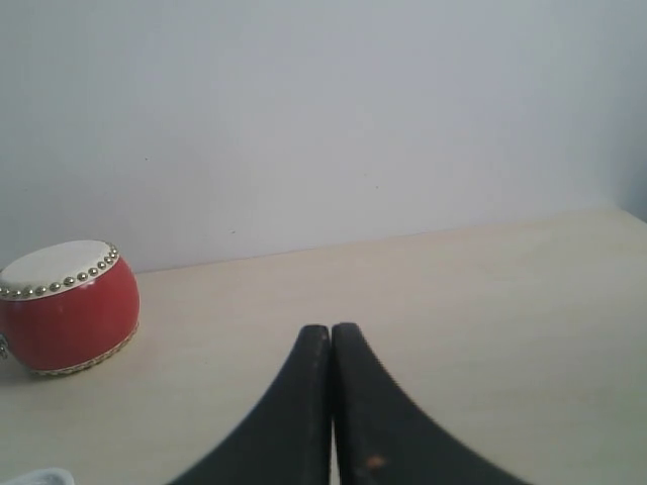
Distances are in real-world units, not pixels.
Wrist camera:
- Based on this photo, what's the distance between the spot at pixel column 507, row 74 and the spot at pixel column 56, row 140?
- Around 566 millimeters
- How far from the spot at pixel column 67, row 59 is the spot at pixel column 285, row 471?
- Around 635 millimeters
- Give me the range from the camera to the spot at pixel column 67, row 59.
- Around 582 millimeters
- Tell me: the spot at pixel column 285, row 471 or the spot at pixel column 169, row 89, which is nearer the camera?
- The spot at pixel column 285, row 471
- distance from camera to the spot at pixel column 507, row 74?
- Around 623 millimeters
